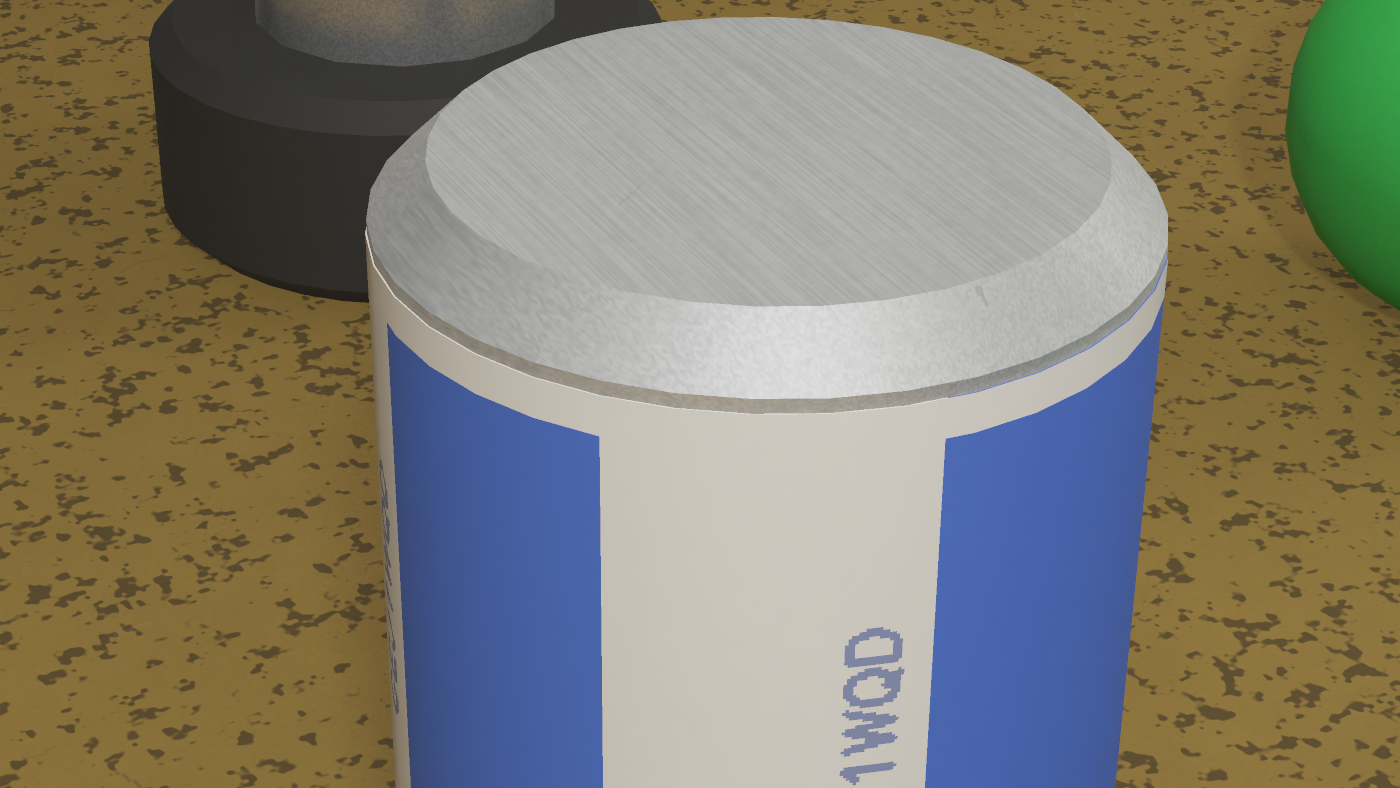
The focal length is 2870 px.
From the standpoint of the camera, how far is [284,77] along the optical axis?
0.446 m

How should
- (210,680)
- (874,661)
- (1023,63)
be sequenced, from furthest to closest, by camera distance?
(1023,63), (210,680), (874,661)

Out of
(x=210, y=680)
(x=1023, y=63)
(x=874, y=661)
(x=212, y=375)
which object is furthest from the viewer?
(x=1023, y=63)

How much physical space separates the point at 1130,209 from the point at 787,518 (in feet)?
0.106

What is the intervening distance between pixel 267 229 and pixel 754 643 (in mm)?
286

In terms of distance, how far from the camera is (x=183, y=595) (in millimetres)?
383

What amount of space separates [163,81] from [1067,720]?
11.66 inches

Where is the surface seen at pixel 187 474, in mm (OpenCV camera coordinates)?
(-73, 11, 410)

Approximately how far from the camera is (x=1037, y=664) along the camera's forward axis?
0.185 m

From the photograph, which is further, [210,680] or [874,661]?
[210,680]

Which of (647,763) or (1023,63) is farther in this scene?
(1023,63)

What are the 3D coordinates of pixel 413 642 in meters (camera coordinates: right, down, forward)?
(-0.019, 0.017, 0.193)

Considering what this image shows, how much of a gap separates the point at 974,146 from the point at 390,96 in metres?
0.261

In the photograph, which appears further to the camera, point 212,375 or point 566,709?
point 212,375

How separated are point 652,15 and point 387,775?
17.0 centimetres

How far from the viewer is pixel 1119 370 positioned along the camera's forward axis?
0.180 metres

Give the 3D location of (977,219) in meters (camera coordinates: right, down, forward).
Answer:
(0.017, -0.011, 0.180)

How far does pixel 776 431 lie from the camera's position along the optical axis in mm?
169

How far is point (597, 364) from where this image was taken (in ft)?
0.558

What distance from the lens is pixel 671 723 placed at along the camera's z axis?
0.180m

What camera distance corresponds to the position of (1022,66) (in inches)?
21.29

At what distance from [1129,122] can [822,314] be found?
0.359m

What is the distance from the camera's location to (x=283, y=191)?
445 mm
